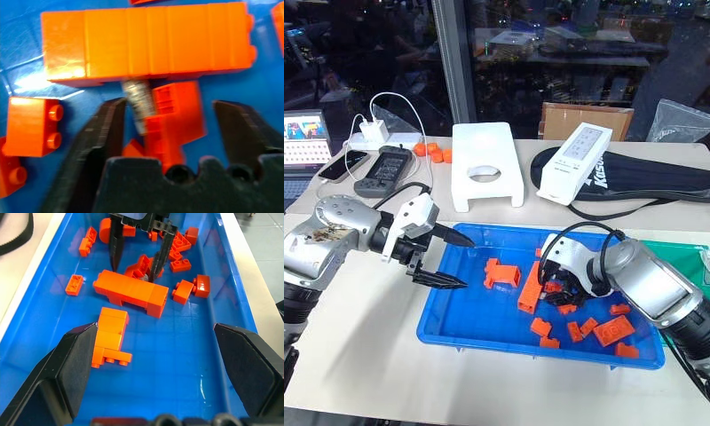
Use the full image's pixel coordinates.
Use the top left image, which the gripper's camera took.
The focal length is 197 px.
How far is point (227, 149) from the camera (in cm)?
10.1
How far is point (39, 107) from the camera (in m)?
0.097
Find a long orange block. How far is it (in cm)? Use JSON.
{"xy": [144, 42], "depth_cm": 8.6}
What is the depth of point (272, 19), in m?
0.122
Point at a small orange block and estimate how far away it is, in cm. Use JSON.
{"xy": [173, 114], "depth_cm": 9.5}
